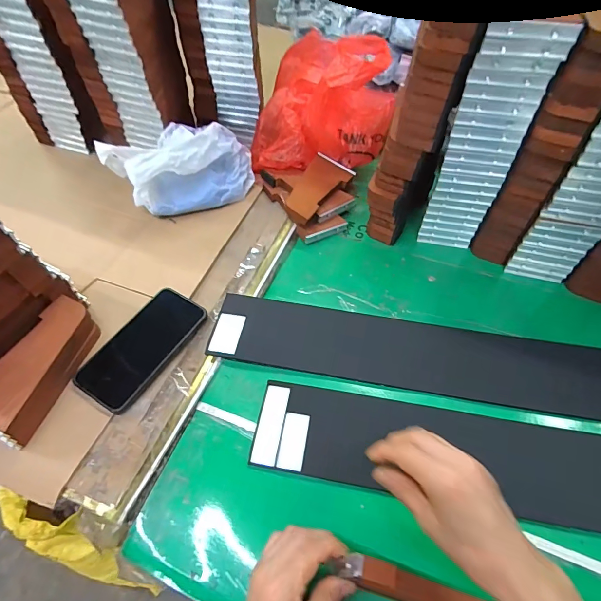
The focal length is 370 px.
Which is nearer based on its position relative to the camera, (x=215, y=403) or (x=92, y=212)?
(x=215, y=403)

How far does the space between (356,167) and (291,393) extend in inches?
16.61

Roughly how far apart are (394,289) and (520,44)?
30.3 cm

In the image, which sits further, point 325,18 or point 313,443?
point 325,18

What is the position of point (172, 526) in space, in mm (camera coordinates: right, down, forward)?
(-126, 223, 360)

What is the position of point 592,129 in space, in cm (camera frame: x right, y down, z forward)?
(30.3, -17.7, 37.8)

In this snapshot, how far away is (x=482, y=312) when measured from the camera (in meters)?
0.513

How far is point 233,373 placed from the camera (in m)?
0.454

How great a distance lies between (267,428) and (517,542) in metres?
0.249

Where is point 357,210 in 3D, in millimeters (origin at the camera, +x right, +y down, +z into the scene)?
(99, -158, 641)

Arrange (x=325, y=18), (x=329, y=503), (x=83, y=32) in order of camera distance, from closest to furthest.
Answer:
1. (x=329, y=503)
2. (x=83, y=32)
3. (x=325, y=18)

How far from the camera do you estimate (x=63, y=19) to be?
0.497 m

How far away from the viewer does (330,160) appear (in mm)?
644

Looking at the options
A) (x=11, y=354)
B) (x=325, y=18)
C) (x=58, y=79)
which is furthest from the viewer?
(x=325, y=18)

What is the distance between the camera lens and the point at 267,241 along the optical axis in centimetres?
59.0

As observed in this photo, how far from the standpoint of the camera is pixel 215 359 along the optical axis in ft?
1.518

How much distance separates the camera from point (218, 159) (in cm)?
59.2

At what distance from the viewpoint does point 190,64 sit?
2.076 feet

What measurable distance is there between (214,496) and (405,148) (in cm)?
46.5

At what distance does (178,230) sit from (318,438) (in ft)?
1.297

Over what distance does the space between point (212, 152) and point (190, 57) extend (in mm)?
192

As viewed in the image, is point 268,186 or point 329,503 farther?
point 268,186

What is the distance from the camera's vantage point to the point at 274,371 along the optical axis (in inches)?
17.99
